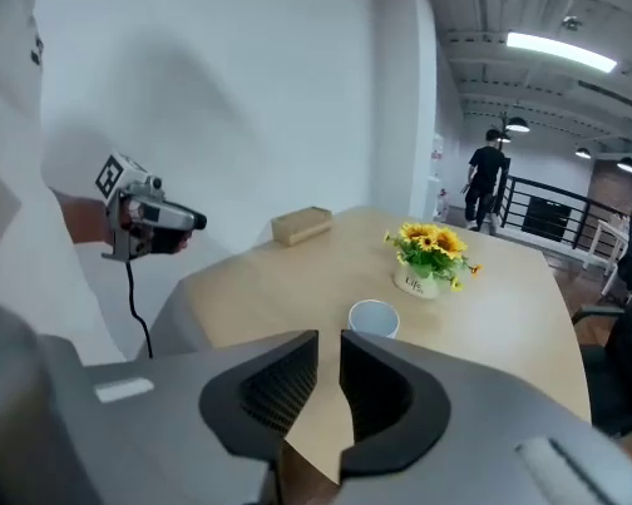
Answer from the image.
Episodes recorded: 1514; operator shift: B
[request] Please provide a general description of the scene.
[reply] A dark gripper is positioned before a pale table that holds a cup, a tan block-like object and a small pot of yellow flowers. At the left, a hand holds a device bearing a black-and-white marker, and in the background a person in dark clothing walks near a black railing beneath ceiling lights.
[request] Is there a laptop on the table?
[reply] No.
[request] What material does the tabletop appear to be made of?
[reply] Light-coloured wood or laminate.
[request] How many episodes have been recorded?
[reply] A total of 1514 episodes have been recorded.
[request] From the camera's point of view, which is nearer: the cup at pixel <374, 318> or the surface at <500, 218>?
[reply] cup at pixel <374, 318>
